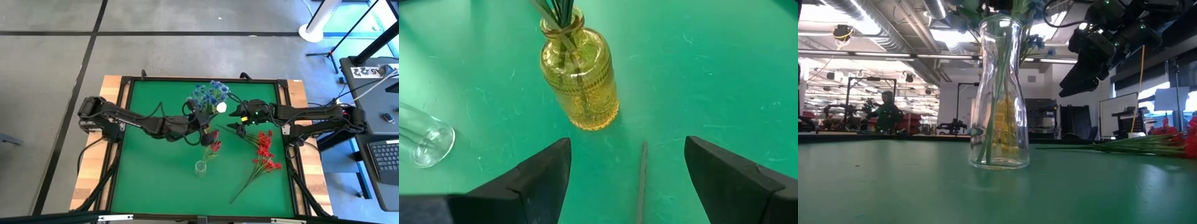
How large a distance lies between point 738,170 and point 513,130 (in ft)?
0.83

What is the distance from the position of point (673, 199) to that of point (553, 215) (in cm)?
15.7

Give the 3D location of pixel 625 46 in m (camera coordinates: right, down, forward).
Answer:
(0.038, -0.093, 0.311)

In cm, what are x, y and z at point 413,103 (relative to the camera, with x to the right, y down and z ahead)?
(-27.3, -1.3, 33.0)

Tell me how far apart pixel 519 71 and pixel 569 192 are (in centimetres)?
19.2

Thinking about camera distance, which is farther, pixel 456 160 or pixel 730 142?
pixel 456 160

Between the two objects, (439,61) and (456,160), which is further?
(439,61)

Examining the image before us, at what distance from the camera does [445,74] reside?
0.35 metres

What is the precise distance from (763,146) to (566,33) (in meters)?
0.21

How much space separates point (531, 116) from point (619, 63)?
13.5 centimetres

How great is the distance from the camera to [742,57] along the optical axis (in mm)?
268

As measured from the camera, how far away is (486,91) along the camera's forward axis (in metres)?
0.32

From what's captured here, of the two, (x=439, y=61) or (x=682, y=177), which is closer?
(x=682, y=177)

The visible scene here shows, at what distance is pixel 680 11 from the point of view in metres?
0.33

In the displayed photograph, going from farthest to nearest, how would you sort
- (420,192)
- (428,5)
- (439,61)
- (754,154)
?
(428,5), (439,61), (420,192), (754,154)

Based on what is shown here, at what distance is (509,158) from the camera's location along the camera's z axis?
257 millimetres

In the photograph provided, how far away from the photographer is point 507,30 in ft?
1.24

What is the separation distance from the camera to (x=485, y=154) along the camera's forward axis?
26.5cm

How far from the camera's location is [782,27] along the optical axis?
28.0 centimetres

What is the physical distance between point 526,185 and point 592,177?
174 mm

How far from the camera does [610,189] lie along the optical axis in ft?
0.72

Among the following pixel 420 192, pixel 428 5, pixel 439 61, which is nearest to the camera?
pixel 420 192

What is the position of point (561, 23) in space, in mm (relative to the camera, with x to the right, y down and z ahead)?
(-26, -62, 153)
